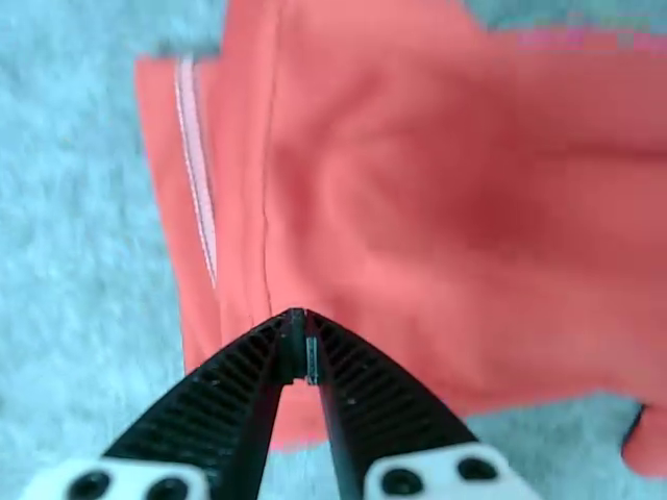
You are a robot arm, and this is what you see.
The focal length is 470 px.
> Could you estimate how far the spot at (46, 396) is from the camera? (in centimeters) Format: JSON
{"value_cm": 20.1}
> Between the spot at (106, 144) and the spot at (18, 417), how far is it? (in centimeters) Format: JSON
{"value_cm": 14.5}
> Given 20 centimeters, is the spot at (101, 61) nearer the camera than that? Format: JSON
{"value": true}
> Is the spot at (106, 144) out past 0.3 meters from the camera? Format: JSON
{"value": false}
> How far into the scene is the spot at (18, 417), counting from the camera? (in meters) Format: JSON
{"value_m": 0.209}
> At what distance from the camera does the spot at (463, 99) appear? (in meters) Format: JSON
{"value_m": 0.135}
